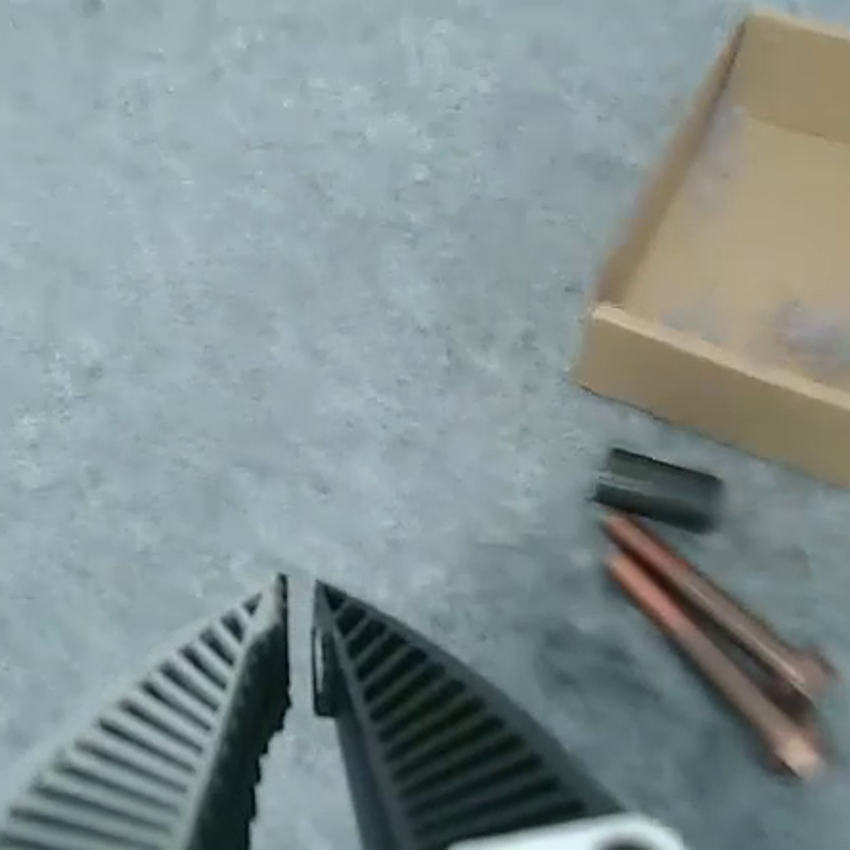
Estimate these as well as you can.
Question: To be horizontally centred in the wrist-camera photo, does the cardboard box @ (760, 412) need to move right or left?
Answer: left

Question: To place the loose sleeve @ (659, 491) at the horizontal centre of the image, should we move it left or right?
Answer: left

